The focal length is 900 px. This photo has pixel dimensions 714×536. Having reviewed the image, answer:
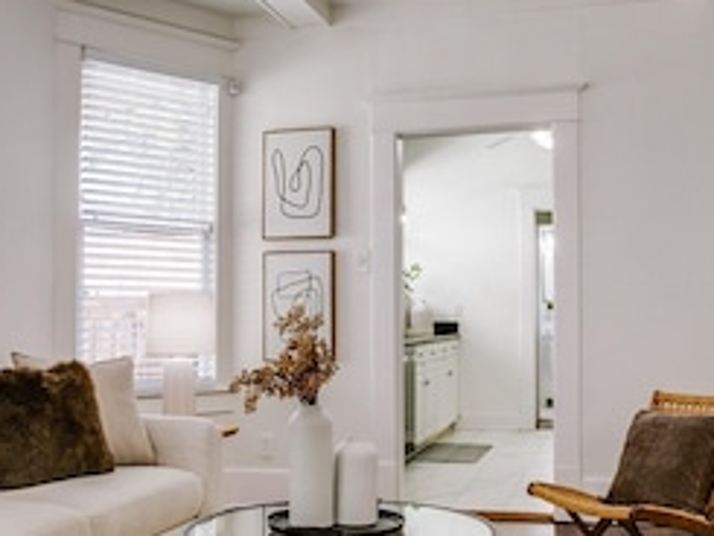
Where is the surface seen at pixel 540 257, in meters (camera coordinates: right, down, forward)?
(1.82, -0.09, 8.83)

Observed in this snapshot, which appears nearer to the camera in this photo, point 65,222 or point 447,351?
point 65,222

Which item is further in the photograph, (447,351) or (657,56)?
(447,351)

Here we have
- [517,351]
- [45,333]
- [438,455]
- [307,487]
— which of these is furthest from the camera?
[517,351]

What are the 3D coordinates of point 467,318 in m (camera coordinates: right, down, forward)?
(1.09, 0.51, 8.75)

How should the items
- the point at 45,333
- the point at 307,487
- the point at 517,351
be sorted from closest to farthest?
the point at 307,487
the point at 45,333
the point at 517,351

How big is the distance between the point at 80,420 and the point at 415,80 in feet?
8.78

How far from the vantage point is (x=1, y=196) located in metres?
4.25

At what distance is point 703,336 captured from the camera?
14.9 ft

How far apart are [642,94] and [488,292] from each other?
417cm

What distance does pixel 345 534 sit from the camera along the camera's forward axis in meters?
2.56

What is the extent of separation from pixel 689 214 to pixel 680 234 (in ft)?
0.37

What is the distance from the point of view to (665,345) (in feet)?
15.0

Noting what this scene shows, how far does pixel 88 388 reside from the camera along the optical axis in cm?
344

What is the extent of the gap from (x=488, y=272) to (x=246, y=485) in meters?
4.27

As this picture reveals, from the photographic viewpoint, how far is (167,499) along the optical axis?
331 centimetres

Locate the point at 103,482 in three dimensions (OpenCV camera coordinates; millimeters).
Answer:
(-908, 774, 3229)

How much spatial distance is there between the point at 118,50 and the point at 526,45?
7.16 feet

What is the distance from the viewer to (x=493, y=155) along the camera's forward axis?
8642 millimetres

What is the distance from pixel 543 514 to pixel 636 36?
2.56 m

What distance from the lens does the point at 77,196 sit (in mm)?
4688

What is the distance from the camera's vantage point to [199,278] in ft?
16.8

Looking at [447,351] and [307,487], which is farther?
[447,351]
